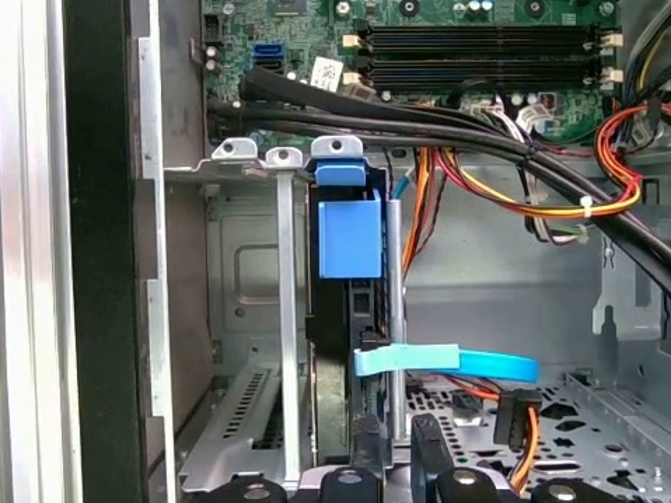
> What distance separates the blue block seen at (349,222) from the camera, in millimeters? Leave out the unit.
187
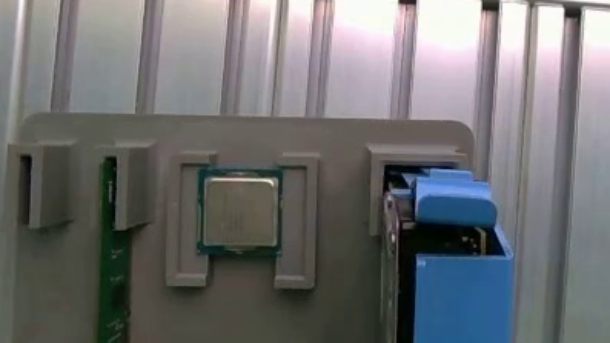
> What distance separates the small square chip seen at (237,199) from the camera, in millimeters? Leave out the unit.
259
